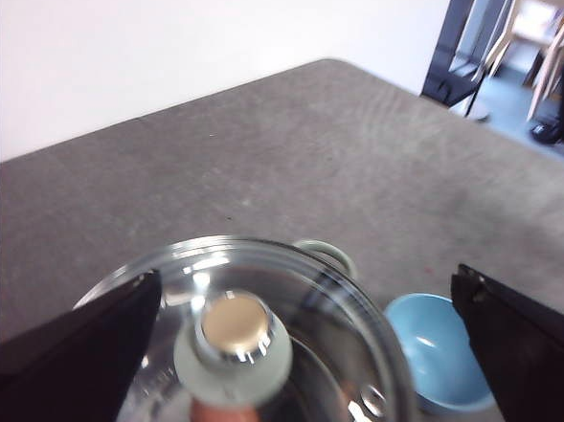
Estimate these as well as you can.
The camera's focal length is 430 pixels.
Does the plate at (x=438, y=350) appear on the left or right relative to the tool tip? right
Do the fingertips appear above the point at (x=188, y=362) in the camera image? Yes.
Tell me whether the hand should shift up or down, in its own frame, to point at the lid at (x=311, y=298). down
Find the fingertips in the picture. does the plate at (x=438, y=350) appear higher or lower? Lower.
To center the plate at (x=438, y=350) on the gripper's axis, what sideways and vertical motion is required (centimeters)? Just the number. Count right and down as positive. 13.8, 24.9
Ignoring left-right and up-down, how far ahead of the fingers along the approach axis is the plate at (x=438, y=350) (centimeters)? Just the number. 26.2
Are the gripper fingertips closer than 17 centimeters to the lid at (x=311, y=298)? No.
